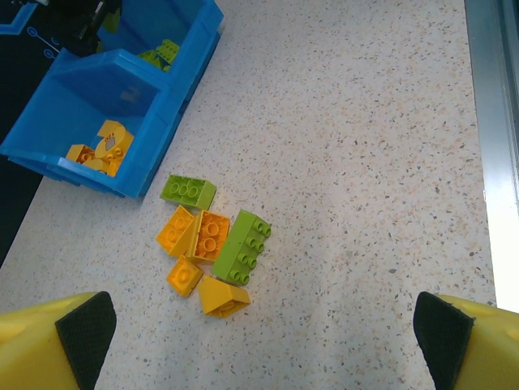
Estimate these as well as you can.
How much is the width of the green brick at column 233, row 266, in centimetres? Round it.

My estimate is 3 centimetres.

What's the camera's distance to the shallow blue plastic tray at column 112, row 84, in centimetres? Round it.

44 centimetres from the camera.

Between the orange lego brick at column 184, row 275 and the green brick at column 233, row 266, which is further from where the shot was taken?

The orange lego brick, I'd say.

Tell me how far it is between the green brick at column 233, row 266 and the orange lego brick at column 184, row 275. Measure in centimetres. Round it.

Close to 7 centimetres.

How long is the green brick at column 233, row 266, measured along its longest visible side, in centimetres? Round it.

Around 6 centimetres long.

